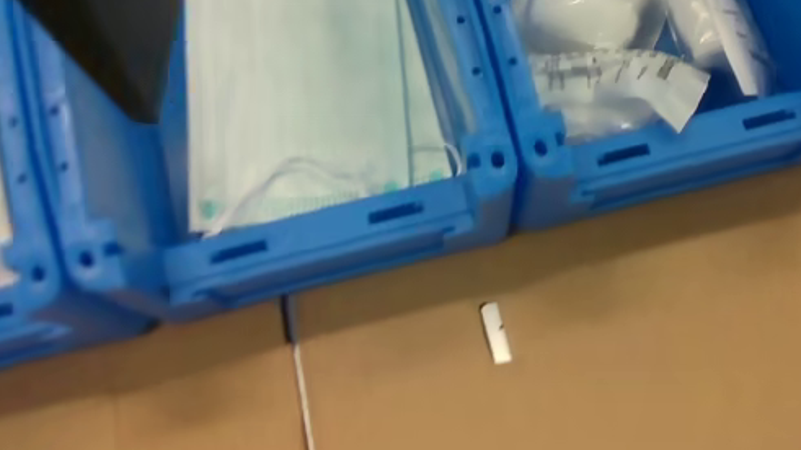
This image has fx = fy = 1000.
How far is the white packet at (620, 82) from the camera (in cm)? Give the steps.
Real size ≈ 3.3 cm
Opposite edges: (618, 51), (623, 129)
Apparent size = √((623 − 618)² + (129 − 51)²) = 78 px
Depth = focal length × real size ÷ apparent size = 1000 × 3.3 ÷ 78 = 42.3 cm
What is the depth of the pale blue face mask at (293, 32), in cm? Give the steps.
Real size ≈ 9.8 cm
Opposite edges: (187, 43), (409, 21)
Apparent size = √((409 − 187)² + (43 − 21)²) = 223 px
Depth = focal length × real size ÷ apparent size = 1000 × 9.8 ÷ 223 = 43.9 cm
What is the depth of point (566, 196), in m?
0.37
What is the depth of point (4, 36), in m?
0.34
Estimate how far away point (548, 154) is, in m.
0.34
